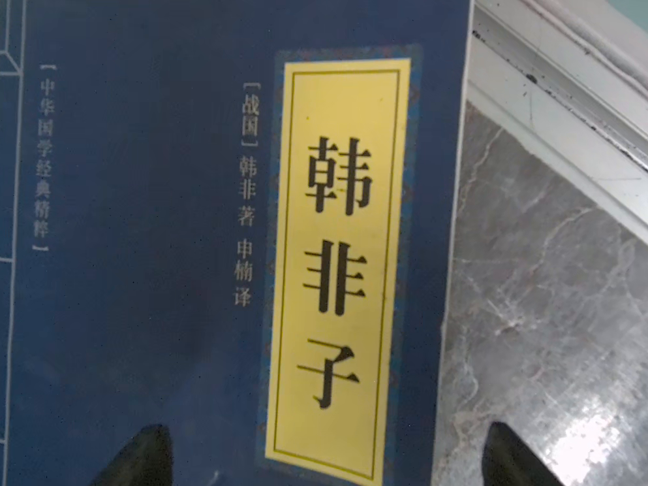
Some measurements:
- Can you estimate how long the yellow label is in m? Leave out the unit.
= 0.092
- How much distance separates the camera from the yellow label in m? Leave out the unit.
= 0.101
- Confirm or deny: the yellow label is wider than 0.04 meters.
= no
